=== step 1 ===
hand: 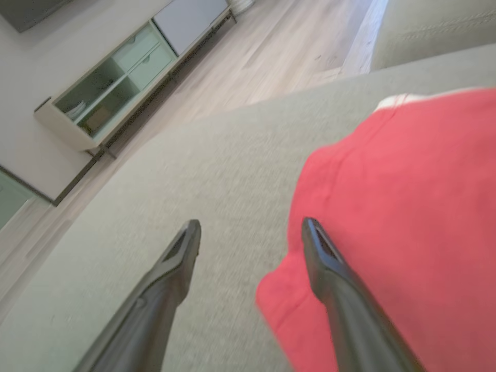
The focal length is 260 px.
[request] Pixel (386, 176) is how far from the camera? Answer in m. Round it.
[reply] 0.10 metres.
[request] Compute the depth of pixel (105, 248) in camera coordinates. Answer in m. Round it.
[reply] 0.28 metres.
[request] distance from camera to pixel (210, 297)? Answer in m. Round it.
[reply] 0.16 metres.
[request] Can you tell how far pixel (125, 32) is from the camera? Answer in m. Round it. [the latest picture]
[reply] 2.14 metres.
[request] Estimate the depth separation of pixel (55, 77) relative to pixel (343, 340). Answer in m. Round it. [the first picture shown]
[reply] 1.71 metres.
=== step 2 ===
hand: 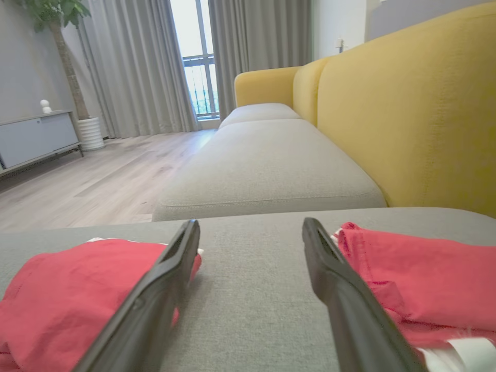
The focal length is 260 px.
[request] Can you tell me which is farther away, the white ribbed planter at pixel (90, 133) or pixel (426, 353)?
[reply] The white ribbed planter at pixel (90, 133).
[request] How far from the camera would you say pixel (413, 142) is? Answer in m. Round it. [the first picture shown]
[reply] 0.10 metres.
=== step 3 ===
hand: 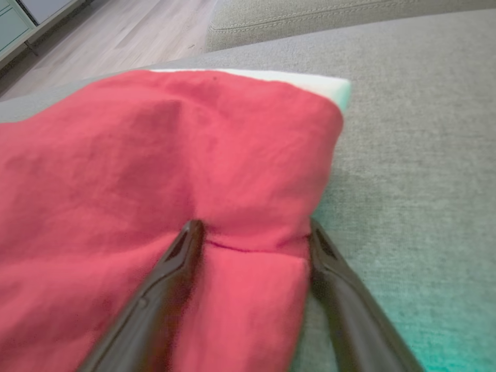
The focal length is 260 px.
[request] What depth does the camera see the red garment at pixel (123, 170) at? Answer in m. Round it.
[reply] 0.09 metres.
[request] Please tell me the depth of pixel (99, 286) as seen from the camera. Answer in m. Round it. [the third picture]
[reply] 0.07 metres.
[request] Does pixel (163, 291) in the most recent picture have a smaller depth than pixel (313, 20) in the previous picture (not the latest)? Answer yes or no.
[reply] Yes.
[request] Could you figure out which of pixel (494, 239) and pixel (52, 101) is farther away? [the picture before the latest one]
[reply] Pixel (52, 101).
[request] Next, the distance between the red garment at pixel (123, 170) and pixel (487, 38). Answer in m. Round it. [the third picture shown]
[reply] 0.21 metres.
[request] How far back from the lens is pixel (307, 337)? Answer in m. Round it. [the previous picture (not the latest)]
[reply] 0.20 metres.
